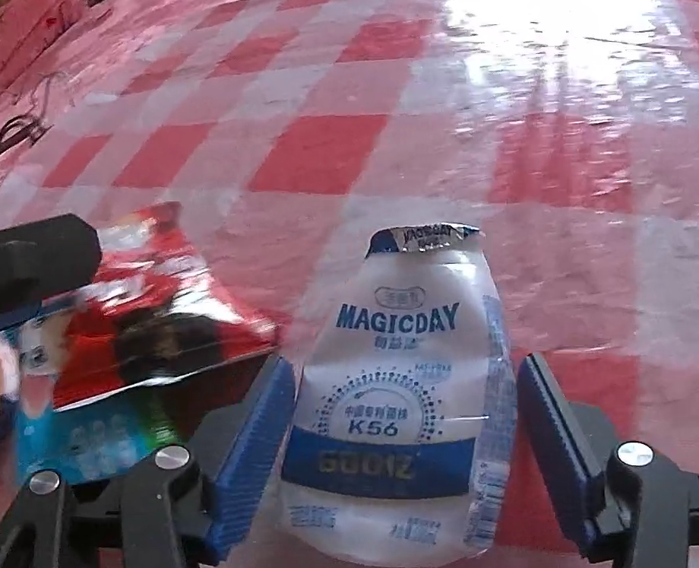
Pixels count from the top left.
What's the z-distance of pixel 641,262 from the camera? Answer in a sentence.
From where the picture was taken, pixel 641,262 is about 13.2 cm away.
What is the direct line distance between pixel 641,262 and pixel 254,31? Answer in a sentence.
The 3D distance between pixel 641,262 and pixel 254,31 comes to 35.0 cm.
How far back from the lens is pixel 137,395? Answer in a sentence.
The distance between the camera and pixel 137,395 comes out to 13.8 cm.
Where along the depth axis is pixel 675,477, counting from the camera? Answer in a sentence.
Pixel 675,477 is at a depth of 6.1 cm.
Can you estimate how far pixel 661,325 is from pixel 137,395? Answer in a sentence.
As the crow flies, pixel 137,395 to pixel 661,325 is 16.4 cm.
From the camera's point of view, is pixel 245,541 more than 6.1 cm away? Return a boolean.
true
